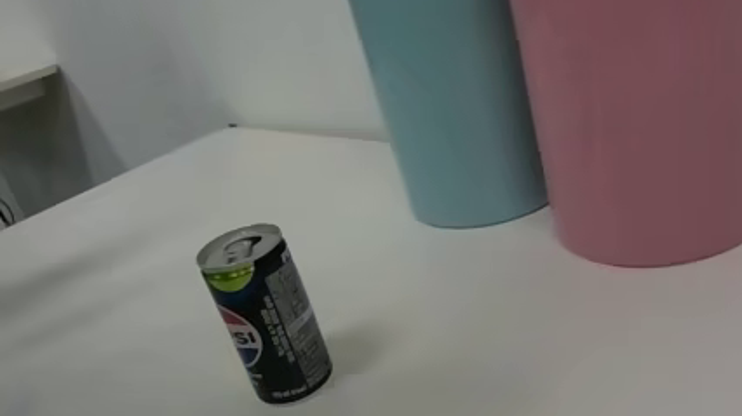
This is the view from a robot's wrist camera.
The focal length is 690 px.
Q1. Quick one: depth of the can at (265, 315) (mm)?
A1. 396 millimetres.

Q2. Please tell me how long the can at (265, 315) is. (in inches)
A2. 4.5 inches.

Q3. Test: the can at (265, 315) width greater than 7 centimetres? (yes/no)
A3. No.

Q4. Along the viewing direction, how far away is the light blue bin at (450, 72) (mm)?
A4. 512 millimetres.

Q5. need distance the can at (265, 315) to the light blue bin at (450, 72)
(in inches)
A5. 9.3 inches.

